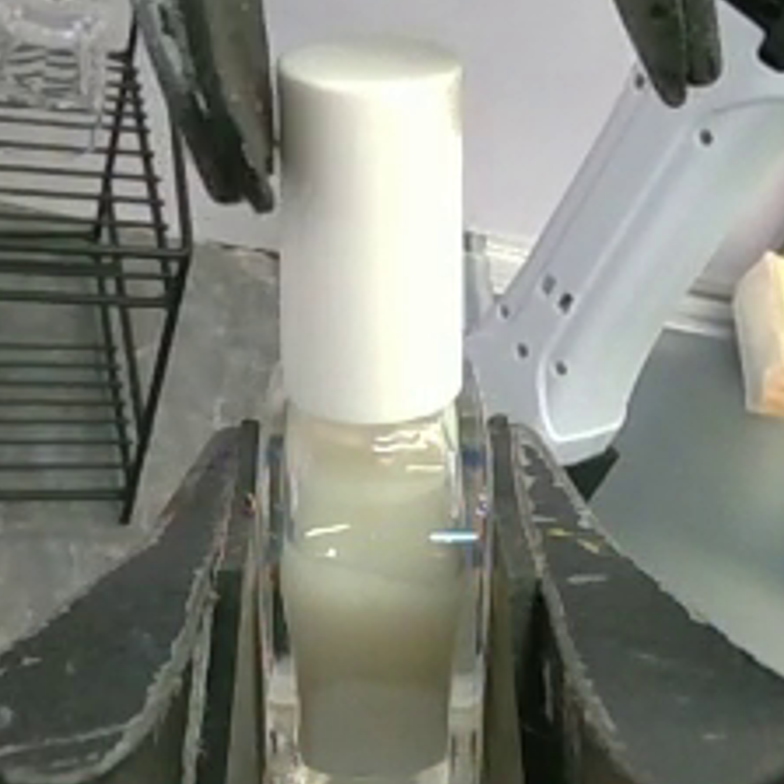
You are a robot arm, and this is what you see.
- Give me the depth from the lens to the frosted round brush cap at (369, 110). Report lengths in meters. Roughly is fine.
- Looks like 0.11 meters.
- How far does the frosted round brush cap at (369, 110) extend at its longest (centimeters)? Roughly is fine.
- It's about 3 centimeters long.
